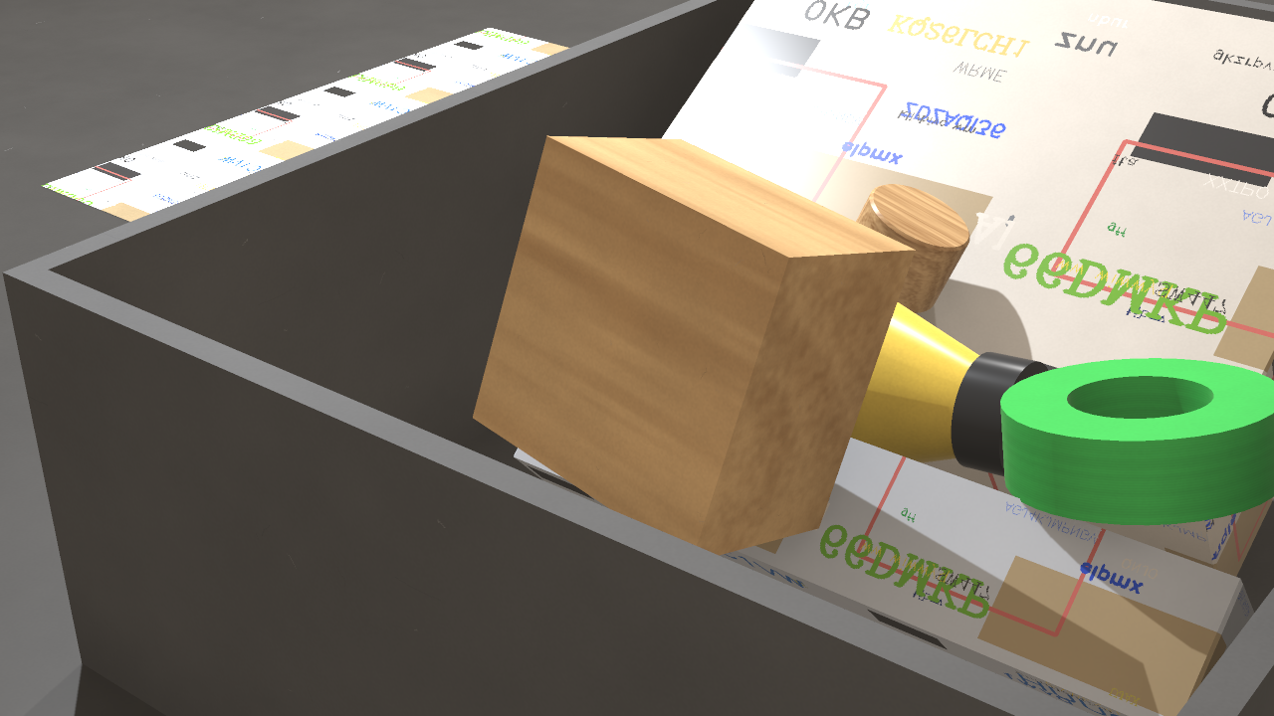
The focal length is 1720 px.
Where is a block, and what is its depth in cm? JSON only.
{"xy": [688, 338], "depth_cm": 36.4}
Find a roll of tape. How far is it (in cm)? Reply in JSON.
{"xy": [1141, 453], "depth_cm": 36.1}
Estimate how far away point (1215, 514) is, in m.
0.365
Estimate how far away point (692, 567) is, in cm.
30.8
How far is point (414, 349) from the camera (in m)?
0.539
